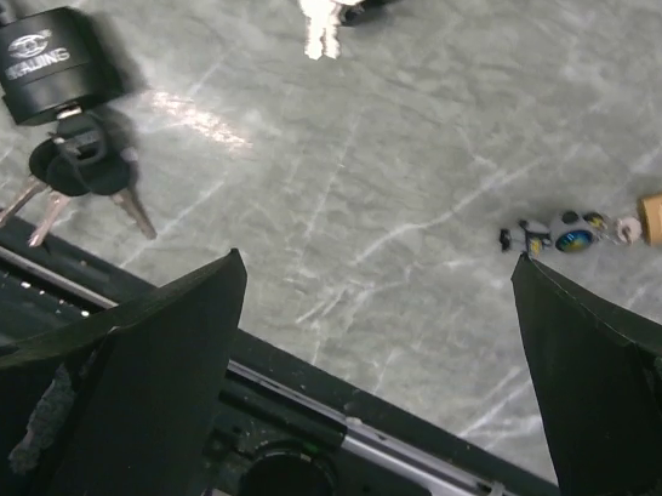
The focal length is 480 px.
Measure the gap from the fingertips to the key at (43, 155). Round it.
9 inches
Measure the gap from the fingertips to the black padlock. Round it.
9 inches
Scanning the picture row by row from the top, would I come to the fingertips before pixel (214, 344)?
yes
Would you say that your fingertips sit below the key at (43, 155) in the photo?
yes
